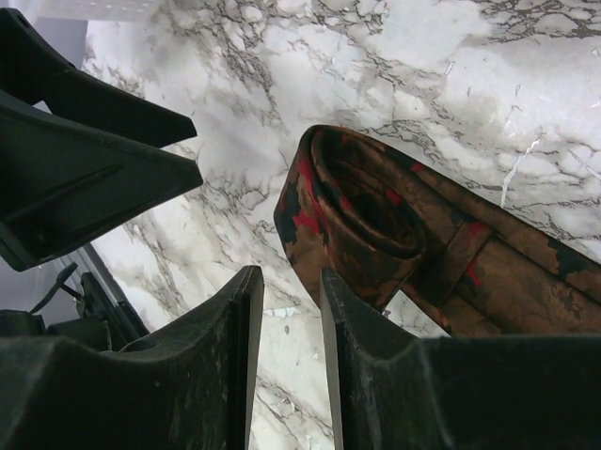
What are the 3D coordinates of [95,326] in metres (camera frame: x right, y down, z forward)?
(-0.246, 0.122, 0.441)

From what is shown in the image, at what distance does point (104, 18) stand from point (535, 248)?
0.39 meters

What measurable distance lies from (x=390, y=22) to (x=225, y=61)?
0.15m

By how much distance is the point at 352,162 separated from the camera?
200 millimetres

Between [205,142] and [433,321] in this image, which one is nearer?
[433,321]

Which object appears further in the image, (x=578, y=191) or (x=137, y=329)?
(x=137, y=329)

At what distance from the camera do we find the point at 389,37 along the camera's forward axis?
205mm

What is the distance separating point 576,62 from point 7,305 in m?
0.85

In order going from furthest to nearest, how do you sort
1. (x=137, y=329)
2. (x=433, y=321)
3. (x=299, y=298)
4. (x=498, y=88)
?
1. (x=137, y=329)
2. (x=299, y=298)
3. (x=433, y=321)
4. (x=498, y=88)

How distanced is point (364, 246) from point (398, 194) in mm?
56

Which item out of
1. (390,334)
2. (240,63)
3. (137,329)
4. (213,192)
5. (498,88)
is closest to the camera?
(390,334)

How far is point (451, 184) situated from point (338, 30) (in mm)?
121

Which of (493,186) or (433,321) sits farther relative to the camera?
(433,321)

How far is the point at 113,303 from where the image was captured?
0.47 m

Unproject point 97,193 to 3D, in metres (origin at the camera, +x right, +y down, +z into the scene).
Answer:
(-0.090, -0.014, 0.163)

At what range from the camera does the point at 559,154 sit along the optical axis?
157 mm

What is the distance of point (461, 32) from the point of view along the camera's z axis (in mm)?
181

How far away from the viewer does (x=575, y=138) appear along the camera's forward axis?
15.3 centimetres

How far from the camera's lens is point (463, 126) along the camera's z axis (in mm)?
183

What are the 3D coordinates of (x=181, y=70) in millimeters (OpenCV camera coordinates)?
(-109, -142, 339)

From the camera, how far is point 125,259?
438 mm

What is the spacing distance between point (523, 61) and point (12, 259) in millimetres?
237

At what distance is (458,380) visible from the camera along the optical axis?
0.03 meters
